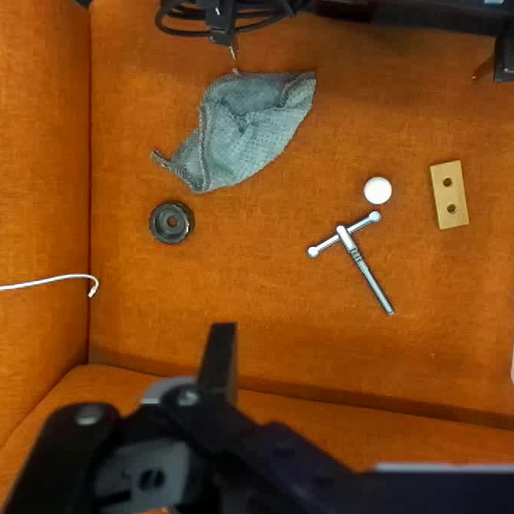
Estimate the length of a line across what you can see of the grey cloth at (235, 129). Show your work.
Real span: about 20.1 cm
Edge pixels: (188, 185), (284, 73)
Span in the image = sqrt((284 - 188)^2 + (185 - 73)^2) = 148 px
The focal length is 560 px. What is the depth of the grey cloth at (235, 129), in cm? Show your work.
Depth = focal length * real span / span in the image = 560 * 20.1 / 148 = 76.1 cm
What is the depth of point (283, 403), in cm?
83.5
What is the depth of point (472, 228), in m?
0.787
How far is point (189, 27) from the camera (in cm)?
71.1
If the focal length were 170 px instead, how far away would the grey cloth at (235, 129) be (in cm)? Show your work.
Depth = focal length * real span / span in the image = 170 * 20.1 / 148 = 23.1 cm
